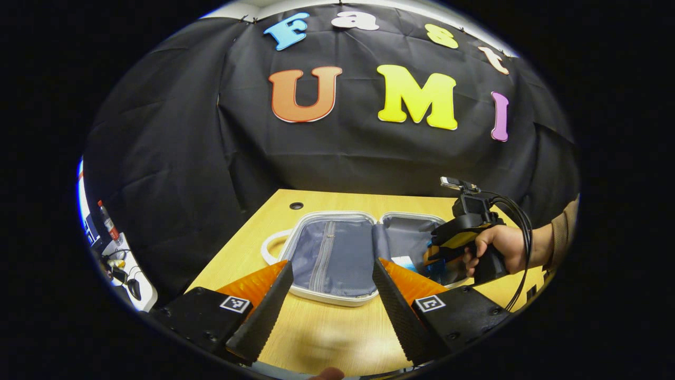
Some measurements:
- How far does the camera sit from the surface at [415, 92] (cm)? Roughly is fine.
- ~47 centimetres
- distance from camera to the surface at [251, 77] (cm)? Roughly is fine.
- ~47 centimetres
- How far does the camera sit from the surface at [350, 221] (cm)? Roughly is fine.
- ~44 centimetres
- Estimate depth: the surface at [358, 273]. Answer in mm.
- ~278 millimetres
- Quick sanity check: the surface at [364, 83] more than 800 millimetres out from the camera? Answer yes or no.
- No
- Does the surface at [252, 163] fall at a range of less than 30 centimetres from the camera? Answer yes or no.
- No
